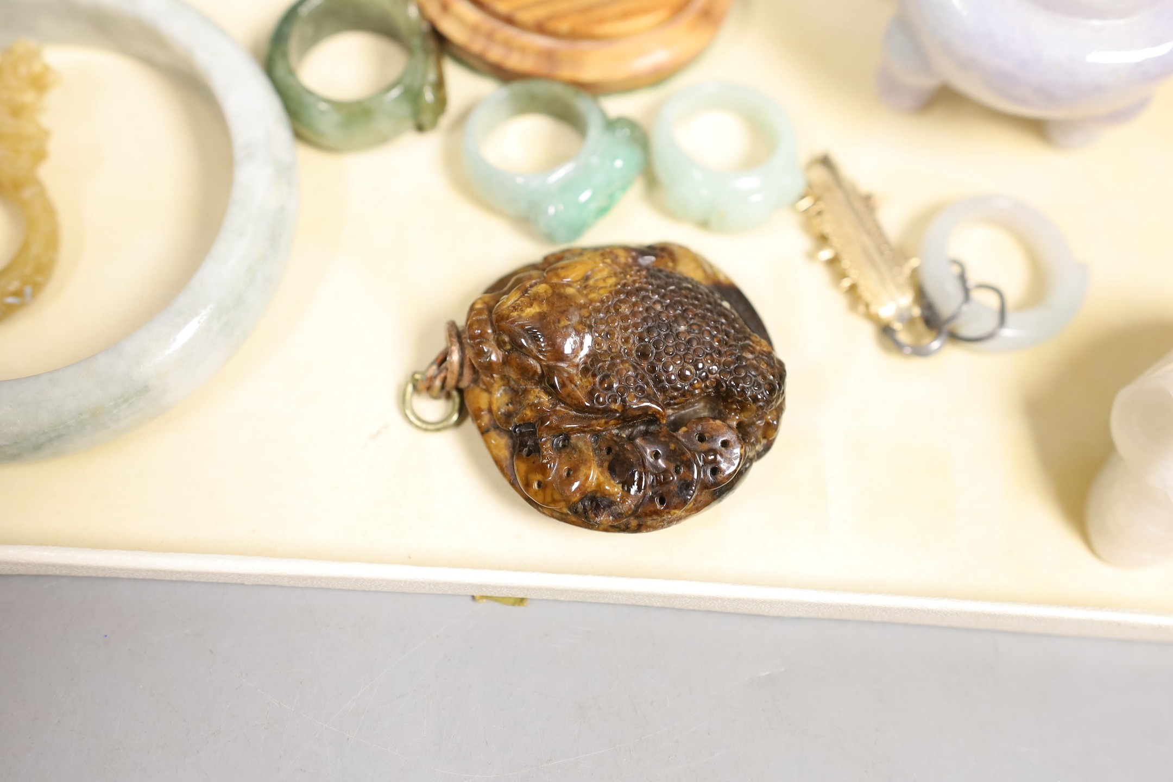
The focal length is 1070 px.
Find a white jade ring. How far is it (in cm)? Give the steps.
Location: (983, 313)
Edge pixels: (925, 236), (1074, 314)
Size in the image = sqrt((1074 - 925)^2 + (314 - 236)^2) = 168 px
Physical size ≈ 2.7 cm
Distance = focal length * physical size / size in the image = 1070 * 2.7 / 168 = 17.2 cm
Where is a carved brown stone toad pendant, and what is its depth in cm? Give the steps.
Location: (616, 385)
Edge pixels: (436, 360), (781, 409)
Size in the image = sqrt((781 - 436)^2 + (409 - 360)^2) = 348 px
Physical size ≈ 4.9 cm
Distance = focal length * physical size / size in the image = 1070 * 4.9 / 348 = 15.1 cm
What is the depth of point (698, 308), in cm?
15.3
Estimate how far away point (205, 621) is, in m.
0.161
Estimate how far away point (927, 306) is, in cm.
17.3
